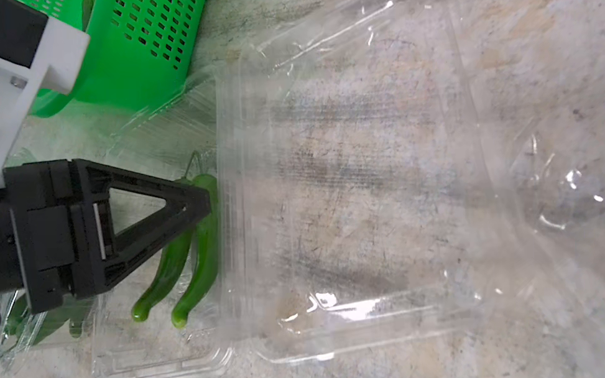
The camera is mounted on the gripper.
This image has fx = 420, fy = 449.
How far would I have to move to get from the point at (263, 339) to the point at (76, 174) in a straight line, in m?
about 0.138 meters
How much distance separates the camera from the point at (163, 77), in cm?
about 35.9 centimeters
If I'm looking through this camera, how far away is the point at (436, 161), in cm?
about 21.9 centimeters
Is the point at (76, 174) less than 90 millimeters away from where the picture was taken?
no
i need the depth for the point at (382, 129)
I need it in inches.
about 9.7 inches
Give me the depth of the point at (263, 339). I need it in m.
about 0.266 meters
